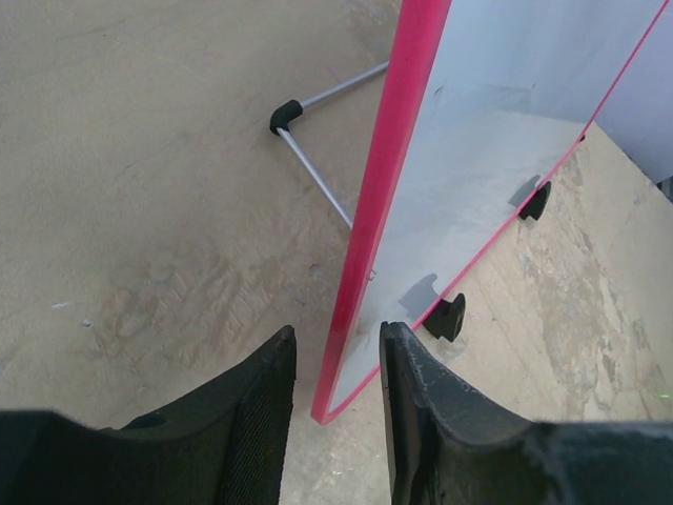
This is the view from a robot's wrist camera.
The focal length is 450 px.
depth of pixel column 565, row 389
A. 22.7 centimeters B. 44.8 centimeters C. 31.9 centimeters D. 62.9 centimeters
C
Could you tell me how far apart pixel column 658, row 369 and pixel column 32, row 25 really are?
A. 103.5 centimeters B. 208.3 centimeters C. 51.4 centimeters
C
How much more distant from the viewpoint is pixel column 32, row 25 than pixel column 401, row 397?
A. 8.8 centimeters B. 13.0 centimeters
B
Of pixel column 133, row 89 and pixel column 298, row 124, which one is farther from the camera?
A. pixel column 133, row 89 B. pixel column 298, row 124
B
